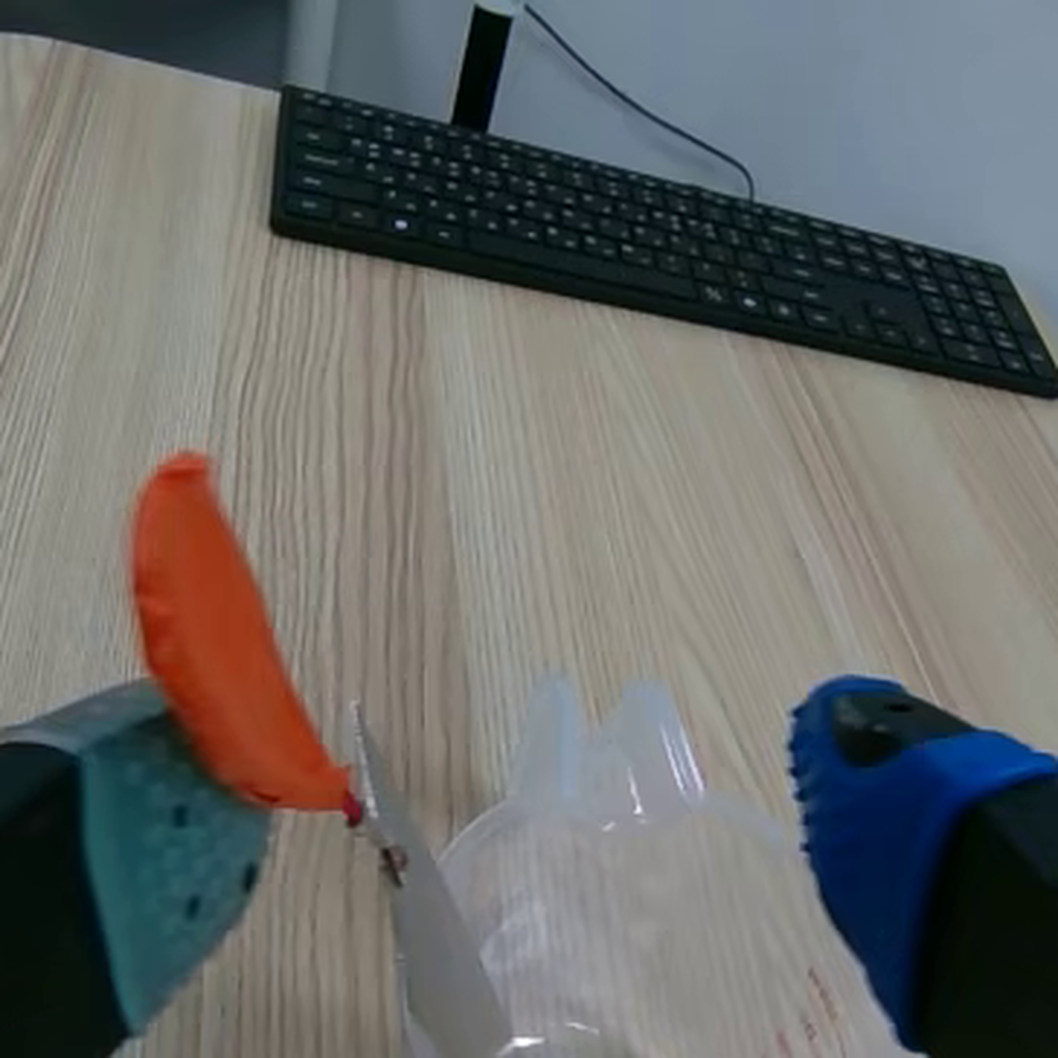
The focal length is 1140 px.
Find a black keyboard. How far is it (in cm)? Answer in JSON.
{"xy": [373, 181], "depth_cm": 50.9}
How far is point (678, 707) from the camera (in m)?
0.370
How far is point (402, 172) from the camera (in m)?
0.522
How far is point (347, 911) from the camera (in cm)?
28.5
